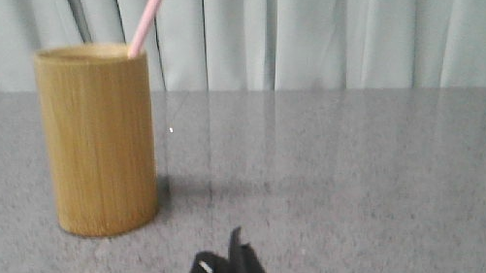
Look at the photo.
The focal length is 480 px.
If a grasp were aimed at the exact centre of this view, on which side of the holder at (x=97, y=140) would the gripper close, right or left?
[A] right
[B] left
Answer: A
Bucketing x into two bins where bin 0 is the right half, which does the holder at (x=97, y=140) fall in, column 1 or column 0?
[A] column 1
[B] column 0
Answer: A
